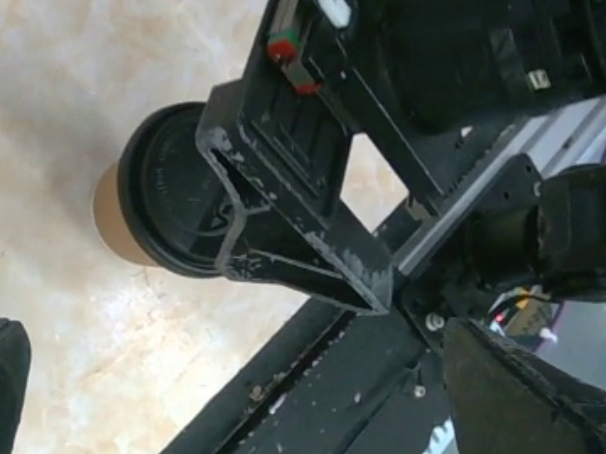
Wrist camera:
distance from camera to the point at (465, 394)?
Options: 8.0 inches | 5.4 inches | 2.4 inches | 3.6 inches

5.4 inches

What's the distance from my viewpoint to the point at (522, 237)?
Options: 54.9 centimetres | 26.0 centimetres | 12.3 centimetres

54.9 centimetres

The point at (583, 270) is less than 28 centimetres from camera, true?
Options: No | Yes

No

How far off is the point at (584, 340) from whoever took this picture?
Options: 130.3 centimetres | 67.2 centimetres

67.2 centimetres

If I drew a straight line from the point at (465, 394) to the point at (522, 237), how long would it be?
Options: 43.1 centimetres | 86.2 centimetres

43.1 centimetres

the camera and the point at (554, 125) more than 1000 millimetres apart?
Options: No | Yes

No

